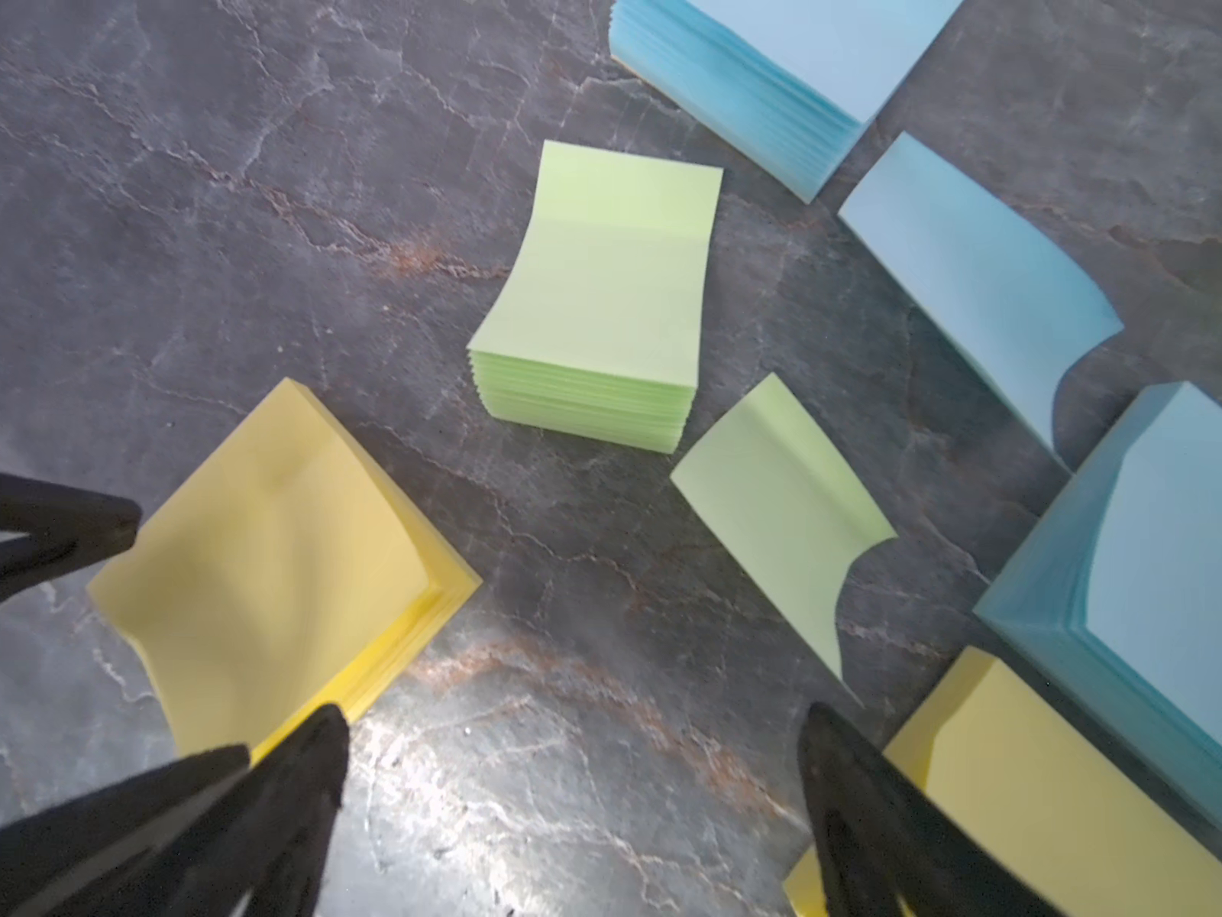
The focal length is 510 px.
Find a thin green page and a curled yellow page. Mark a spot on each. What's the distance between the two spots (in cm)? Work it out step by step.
Thin green page: pixel (770, 485), depth ≈ 14.3 cm
Curled yellow page: pixel (988, 750), depth ≈ 12.2 cm
Gap across the image ≈ 7.2 cm
Depth gap = 14.3 − 12.2 = 2.1 cm
Distance = √(gap across the image² + depth gap²) = √(7.2² + 2.1²) = 7.5 cm
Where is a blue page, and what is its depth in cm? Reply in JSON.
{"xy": [1024, 313], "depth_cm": 13.9}
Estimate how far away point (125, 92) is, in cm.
16.8
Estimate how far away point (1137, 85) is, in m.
0.153
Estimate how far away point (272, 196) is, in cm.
16.1
